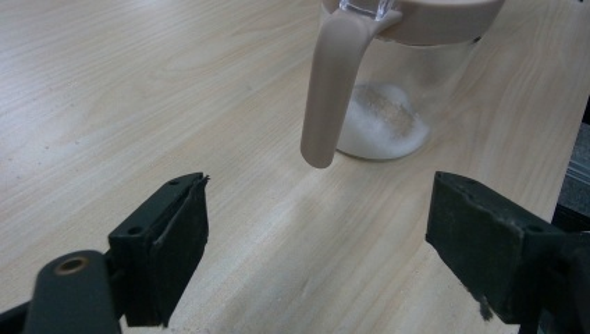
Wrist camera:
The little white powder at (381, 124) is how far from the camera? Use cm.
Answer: 16 centimetres or so.
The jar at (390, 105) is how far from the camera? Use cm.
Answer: 15 centimetres or so.
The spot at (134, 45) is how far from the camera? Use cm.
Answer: 24 centimetres or so.
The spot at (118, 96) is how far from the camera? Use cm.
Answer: 20 centimetres or so.
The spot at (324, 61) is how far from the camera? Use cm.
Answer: 11 centimetres or so.
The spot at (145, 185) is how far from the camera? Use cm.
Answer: 16 centimetres or so.
